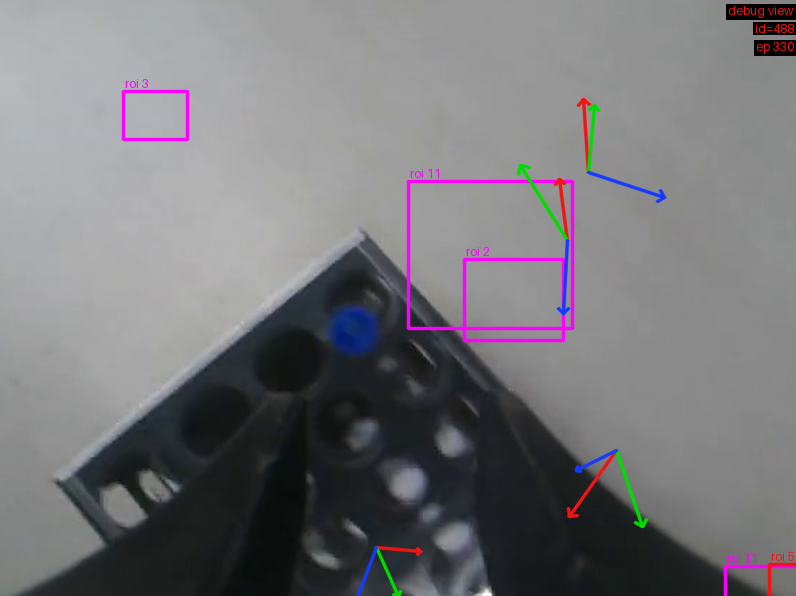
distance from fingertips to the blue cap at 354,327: 5.0 centimeters
